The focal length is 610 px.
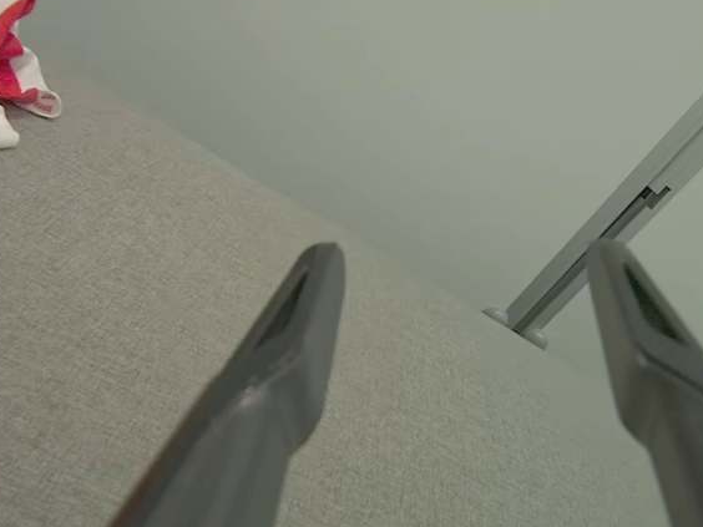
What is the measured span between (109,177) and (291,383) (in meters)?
0.315

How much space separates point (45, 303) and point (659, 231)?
2.251 feet

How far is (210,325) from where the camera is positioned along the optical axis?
1.030 feet

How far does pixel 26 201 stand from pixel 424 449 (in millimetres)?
225

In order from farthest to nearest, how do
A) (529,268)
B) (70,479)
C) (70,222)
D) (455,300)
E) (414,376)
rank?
(529,268) > (455,300) > (414,376) > (70,222) > (70,479)

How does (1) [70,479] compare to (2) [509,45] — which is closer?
(1) [70,479]

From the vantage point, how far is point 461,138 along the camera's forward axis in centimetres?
69.9

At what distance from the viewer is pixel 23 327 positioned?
0.866 feet

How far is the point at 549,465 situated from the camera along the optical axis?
36.7 centimetres

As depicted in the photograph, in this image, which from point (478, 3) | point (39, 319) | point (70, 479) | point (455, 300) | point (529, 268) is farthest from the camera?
point (529, 268)

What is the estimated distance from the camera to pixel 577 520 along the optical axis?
34.0 centimetres

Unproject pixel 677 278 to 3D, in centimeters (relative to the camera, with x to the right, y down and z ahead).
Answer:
(43.1, 2.3, 75.2)

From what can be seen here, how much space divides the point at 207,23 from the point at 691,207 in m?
0.608

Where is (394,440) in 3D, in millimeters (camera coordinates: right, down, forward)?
(22, 89, 316)

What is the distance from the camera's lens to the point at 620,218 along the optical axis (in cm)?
72.8

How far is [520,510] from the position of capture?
0.322 metres

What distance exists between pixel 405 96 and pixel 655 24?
0.947ft

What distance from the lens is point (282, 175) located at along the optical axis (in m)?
0.750

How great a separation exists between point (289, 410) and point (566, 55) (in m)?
0.647

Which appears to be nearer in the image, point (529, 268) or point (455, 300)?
point (455, 300)

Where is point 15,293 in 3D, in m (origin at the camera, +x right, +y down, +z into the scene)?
(-0.132, 0.011, 0.274)

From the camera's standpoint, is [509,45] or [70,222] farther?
[509,45]

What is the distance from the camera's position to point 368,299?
409 mm
